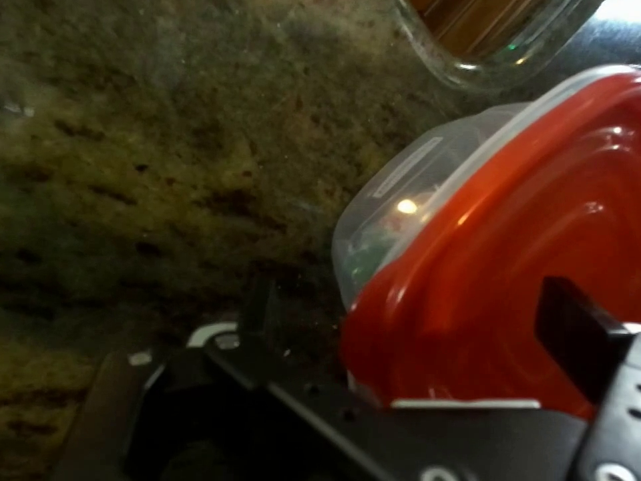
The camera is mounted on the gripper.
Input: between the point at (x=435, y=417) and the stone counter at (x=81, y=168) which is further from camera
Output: The stone counter at (x=81, y=168).
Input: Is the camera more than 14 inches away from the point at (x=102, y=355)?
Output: No.
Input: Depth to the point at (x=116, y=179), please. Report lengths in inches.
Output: 7.2 inches.
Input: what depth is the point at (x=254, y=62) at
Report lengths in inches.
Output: 7.5 inches.
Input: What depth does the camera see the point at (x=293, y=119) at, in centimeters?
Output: 20.7 centimeters.
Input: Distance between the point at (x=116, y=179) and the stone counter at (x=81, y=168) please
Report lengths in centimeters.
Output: 1.3 centimeters.
